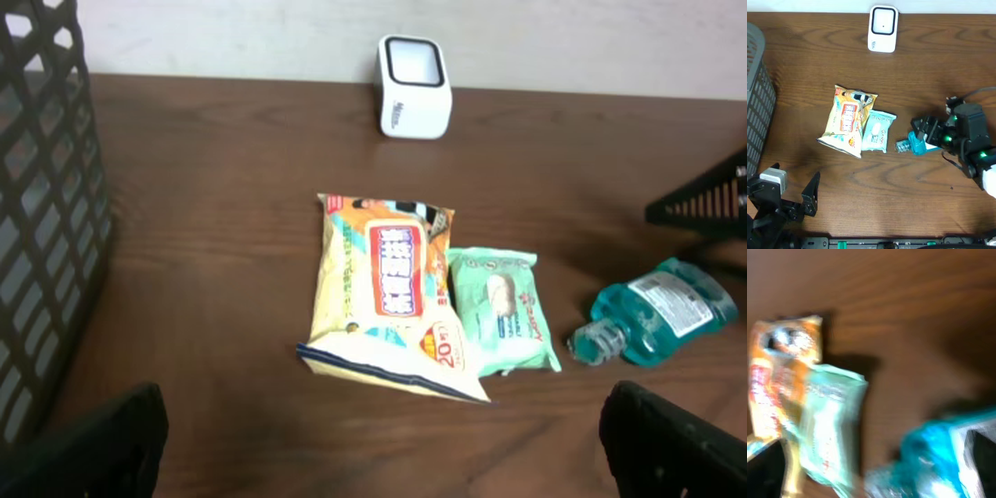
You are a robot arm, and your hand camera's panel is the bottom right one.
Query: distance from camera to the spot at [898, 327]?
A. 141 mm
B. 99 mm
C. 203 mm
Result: C
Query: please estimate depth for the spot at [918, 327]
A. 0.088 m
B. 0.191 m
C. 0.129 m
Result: B
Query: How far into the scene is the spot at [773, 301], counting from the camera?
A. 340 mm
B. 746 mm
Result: A
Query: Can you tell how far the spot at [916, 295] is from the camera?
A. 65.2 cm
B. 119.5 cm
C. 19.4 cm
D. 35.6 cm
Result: C
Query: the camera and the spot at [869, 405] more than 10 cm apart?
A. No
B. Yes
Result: B
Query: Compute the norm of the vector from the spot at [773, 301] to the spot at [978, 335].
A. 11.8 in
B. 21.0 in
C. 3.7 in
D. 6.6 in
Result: A
